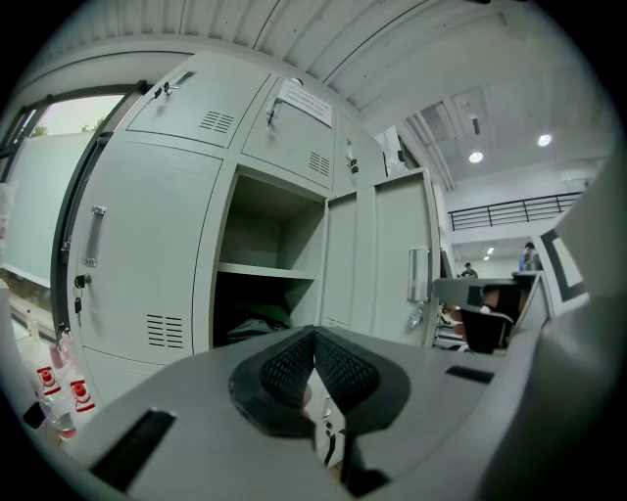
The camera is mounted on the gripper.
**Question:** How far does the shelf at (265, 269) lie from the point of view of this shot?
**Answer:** 333 millimetres

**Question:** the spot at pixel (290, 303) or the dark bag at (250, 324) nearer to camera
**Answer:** the dark bag at (250, 324)

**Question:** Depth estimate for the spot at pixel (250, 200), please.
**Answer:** 488 millimetres

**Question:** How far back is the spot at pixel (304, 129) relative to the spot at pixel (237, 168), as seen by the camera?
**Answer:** 94 millimetres

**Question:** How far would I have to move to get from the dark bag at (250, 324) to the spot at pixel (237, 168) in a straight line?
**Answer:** 376 millimetres

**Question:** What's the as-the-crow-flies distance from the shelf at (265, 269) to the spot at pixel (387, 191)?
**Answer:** 325 millimetres

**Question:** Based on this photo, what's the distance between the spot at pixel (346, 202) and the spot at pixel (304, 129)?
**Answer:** 272 millimetres

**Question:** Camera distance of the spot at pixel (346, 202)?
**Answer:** 360 millimetres

